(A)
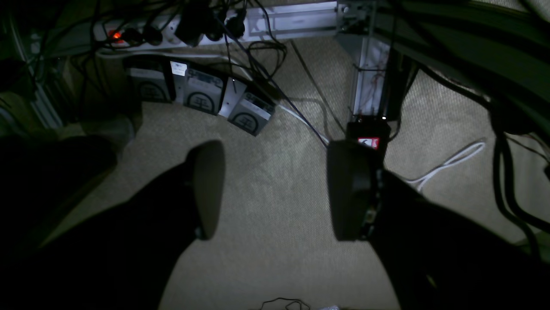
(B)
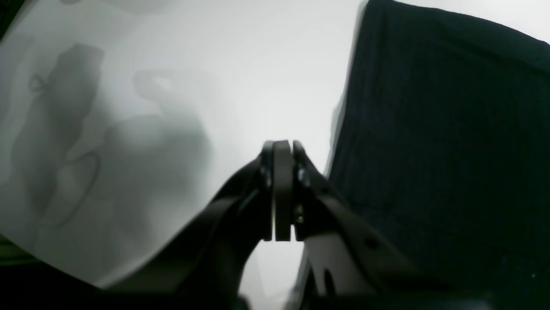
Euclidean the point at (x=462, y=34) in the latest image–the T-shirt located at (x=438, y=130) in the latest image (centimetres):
9.7
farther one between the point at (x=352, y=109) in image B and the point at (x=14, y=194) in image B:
point at (x=14, y=194) in image B
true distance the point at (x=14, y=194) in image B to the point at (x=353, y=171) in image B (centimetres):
36.2
